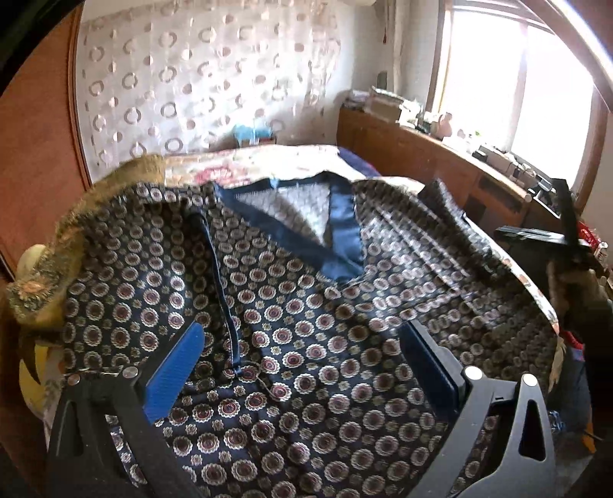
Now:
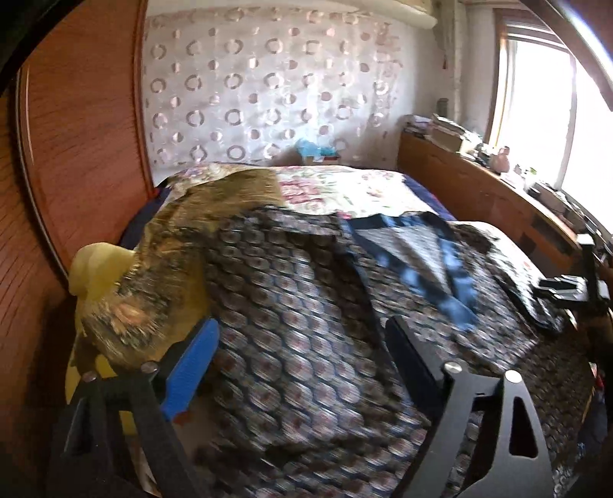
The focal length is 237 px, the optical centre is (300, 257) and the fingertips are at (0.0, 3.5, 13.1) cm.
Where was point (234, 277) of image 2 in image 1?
[97, 246]
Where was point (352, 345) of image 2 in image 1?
[191, 299]
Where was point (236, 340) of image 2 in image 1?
[80, 290]
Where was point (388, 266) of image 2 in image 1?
[255, 224]
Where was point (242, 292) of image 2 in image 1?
[98, 256]
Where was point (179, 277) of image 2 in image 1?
[69, 255]
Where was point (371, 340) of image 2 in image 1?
[215, 295]
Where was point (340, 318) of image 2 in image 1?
[182, 274]
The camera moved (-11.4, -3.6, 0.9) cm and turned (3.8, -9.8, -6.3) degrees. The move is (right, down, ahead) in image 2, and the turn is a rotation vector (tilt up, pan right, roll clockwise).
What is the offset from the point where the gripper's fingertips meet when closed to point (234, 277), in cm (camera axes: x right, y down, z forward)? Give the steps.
In image 1: (97, 246)
Lens distortion: too large to triangulate
Depth by eye ≈ 19.8 cm
Right of the camera = (x − centre x) × depth / focal length = (234 − 300) × 19.8 / 237 = -5.5 cm
Down from the camera = (y − centre y) × depth / focal length = (277 − 257) × 19.8 / 237 = 1.7 cm
From the fingertips = (right, down, depth) − fingertips = (-5.5, 1.7, 19.8) − (0.0, 3.5, 13.1) = (-5.5, -1.8, 6.7) cm
Between the fingers? no
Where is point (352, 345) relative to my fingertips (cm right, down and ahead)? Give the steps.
In image 1: (191, 299)
Lens distortion: too large to triangulate
Depth by eye ≈ 19.3 cm
Right of the camera ≈ 4.6 cm
Down from the camera ≈ 7.7 cm
From the fingertips = (right, down, depth) − fingertips = (4.6, 7.7, 19.3) − (0.0, 3.5, 13.1) = (4.6, 4.2, 6.2) cm
Between the fingers? no
